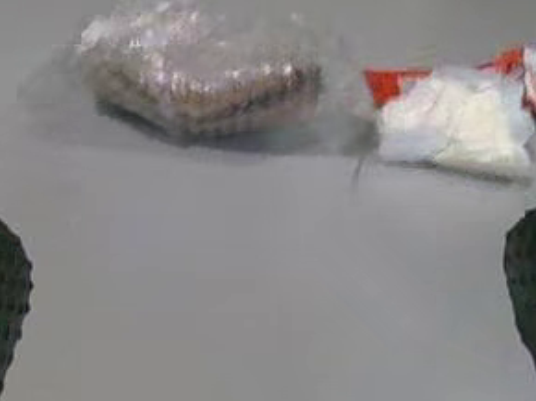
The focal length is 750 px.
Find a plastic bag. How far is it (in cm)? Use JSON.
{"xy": [461, 119], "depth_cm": 31.5}
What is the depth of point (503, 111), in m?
0.318
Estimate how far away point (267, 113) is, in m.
0.307
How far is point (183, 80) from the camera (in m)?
0.305
